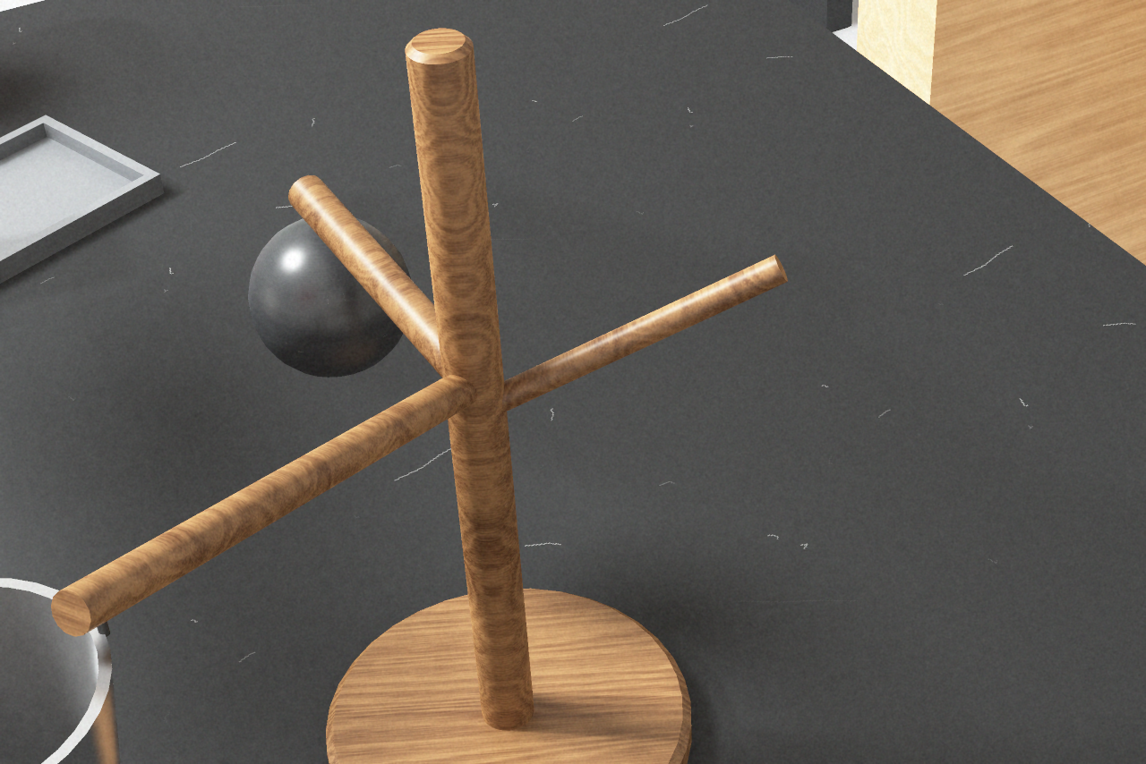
the ball at 318,305 / the spot at 1,411 distance (cm)	27.1
more distant of the ball at 318,305 / the spot at 719,322	spot at 719,322
3D distance between the spot at 625,718 and the spot at 347,373 (cm)	15.5
d_depth(the spot at 1001,352, the spot at 625,718) (cm)	17.5
the spot at 760,127 ↔ the spot at 1133,455 distance (cm)	30.2
distance between the spot at 719,322 and the spot at 1001,352 (cm)	12.6
the spot at 1,411 distance from viewpoint (cm)	87.2
